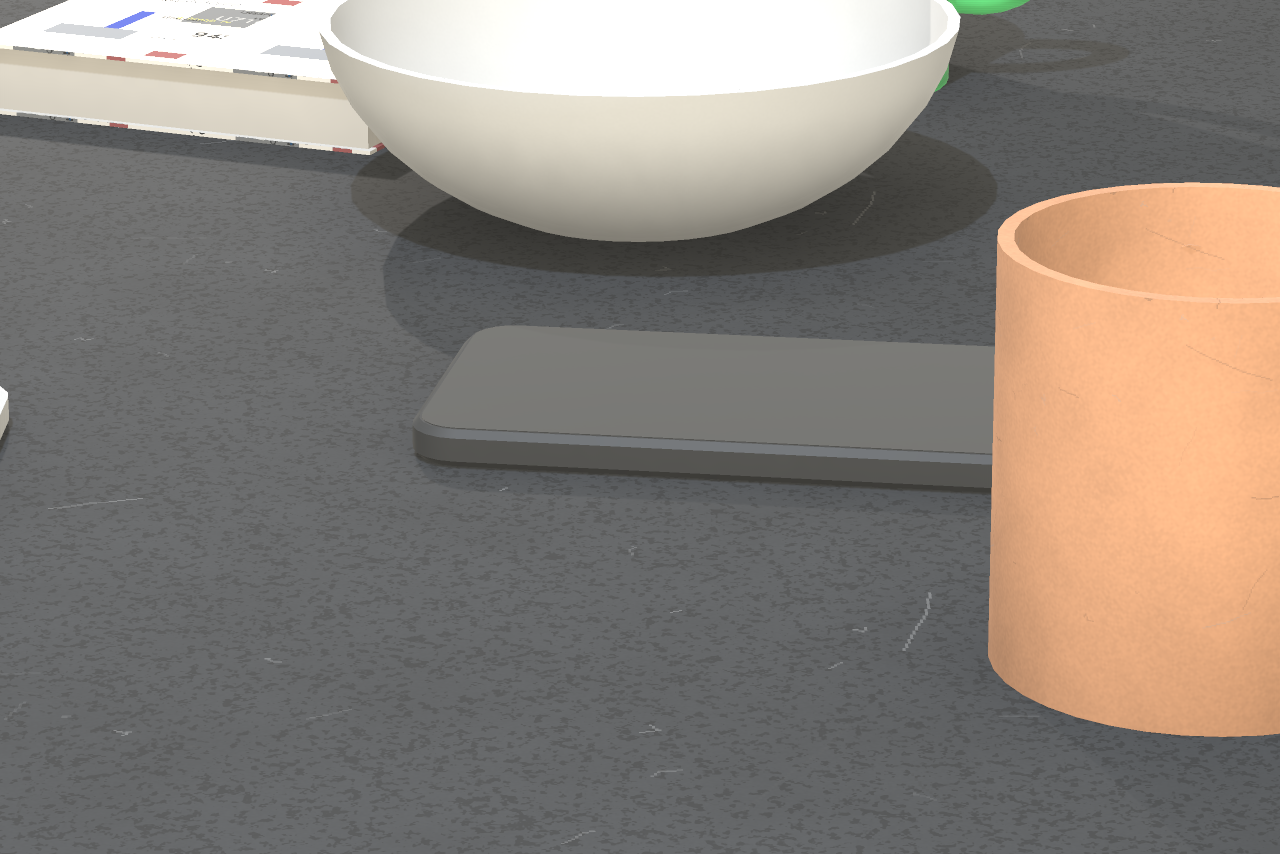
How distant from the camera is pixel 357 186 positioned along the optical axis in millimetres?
1123

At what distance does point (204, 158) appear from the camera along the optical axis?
1.150 m

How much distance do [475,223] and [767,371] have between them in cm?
16.1

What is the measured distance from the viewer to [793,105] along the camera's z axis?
3.374 feet

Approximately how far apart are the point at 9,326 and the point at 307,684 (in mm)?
235

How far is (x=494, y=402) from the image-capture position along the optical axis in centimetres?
93.0

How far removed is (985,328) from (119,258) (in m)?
0.211

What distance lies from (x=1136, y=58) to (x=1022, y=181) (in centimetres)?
13.7

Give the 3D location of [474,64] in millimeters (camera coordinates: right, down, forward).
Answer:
(-43, -94, 1146)

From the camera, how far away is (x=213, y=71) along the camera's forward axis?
1.166m

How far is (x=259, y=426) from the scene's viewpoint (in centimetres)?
94.2

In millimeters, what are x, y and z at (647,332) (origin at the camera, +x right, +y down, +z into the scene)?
(2, -21, 977)

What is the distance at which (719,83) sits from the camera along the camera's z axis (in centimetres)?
115.4

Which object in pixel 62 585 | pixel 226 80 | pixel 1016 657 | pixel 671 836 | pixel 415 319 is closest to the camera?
pixel 671 836

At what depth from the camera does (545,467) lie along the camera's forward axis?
912 millimetres

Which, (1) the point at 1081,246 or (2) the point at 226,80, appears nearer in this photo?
(1) the point at 1081,246

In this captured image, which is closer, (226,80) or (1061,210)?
(1061,210)
